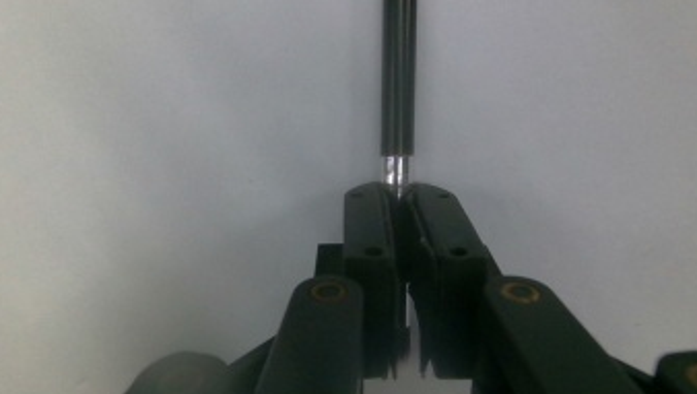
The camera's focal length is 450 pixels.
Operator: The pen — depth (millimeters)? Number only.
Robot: 97
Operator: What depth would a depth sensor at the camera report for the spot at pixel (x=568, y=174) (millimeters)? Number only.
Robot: 103
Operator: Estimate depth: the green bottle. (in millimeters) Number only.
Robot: green bottle not found
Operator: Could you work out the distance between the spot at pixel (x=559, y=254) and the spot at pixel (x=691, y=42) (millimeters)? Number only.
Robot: 55
